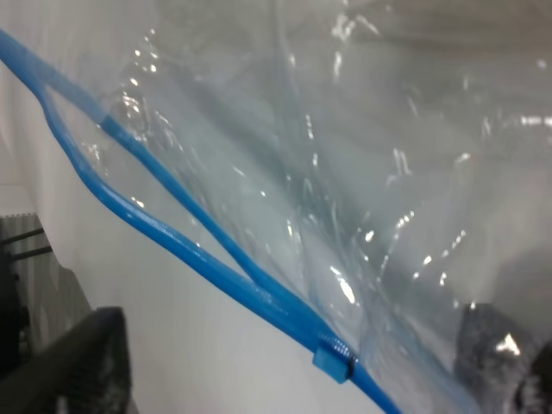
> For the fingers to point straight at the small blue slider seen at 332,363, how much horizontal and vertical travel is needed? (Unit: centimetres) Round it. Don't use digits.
right one centimetre / down two centimetres
